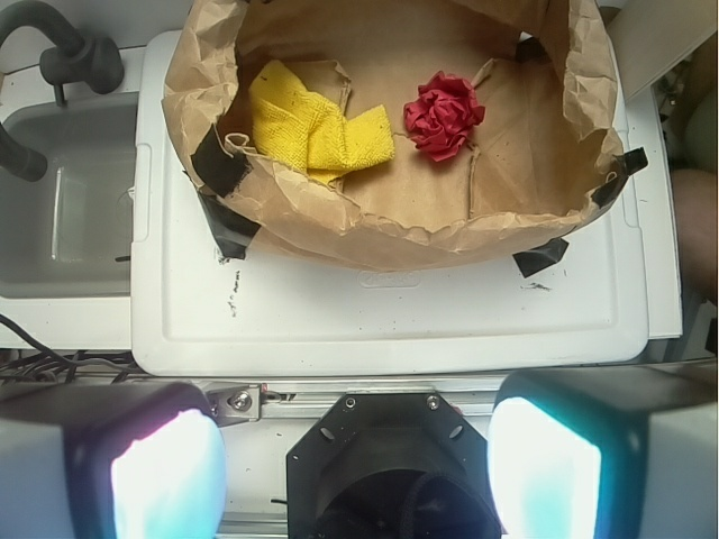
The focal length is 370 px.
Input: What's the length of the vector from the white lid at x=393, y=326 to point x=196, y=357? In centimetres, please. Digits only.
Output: 15.6
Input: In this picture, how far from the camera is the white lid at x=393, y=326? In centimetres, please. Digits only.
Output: 28.6
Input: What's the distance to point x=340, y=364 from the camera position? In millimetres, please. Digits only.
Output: 283
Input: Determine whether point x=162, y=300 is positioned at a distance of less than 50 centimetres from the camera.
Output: Yes
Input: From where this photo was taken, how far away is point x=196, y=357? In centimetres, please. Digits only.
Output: 28.8
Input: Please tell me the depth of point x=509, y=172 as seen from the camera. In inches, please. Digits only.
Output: 11.6
